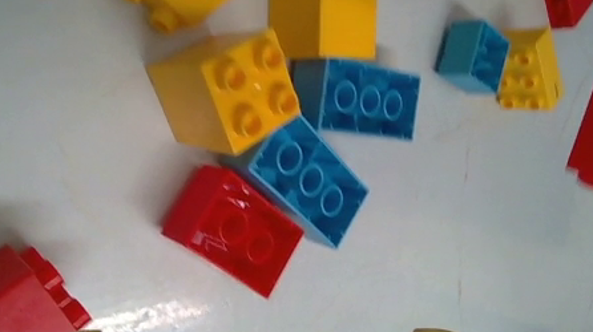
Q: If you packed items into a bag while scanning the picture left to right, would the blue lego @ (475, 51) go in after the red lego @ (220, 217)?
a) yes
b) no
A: a)
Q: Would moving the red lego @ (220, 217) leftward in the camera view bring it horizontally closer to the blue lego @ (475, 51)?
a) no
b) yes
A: a)
